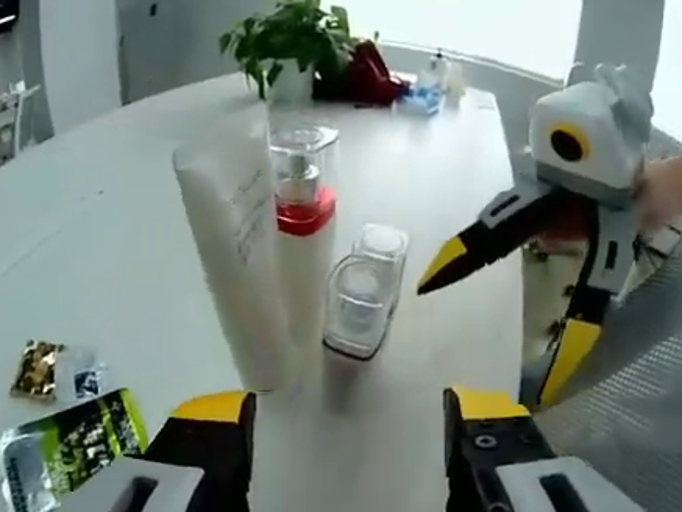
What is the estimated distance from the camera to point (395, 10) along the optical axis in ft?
5.83

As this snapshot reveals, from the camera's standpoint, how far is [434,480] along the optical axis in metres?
0.18

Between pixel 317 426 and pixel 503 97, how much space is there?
2.27 meters

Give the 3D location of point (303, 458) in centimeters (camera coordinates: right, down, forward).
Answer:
(-2.4, 13.2, 18.6)

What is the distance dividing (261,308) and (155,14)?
134.86 inches

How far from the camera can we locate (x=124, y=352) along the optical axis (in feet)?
0.75

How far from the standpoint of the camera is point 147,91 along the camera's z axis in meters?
2.62

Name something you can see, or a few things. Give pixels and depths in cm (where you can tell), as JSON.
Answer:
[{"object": "white table", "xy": [38, 258]}, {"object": "red band", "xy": [303, 217]}, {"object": "potted plant", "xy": [298, 33], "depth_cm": 69.6}, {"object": "white tube", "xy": [233, 248], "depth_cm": 12.3}]

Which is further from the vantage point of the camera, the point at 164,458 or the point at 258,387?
the point at 258,387

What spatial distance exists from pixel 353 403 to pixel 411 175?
1.291 feet

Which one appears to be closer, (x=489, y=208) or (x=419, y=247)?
(x=489, y=208)

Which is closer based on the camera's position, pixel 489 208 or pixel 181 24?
pixel 489 208

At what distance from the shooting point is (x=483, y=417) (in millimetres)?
84

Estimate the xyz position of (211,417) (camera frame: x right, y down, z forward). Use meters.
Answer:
(-0.038, 0.048, 0.085)

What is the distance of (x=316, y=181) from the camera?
17.2 centimetres

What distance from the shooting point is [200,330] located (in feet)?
0.85

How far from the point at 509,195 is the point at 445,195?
0.879 ft

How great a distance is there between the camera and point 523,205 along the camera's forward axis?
0.660 ft
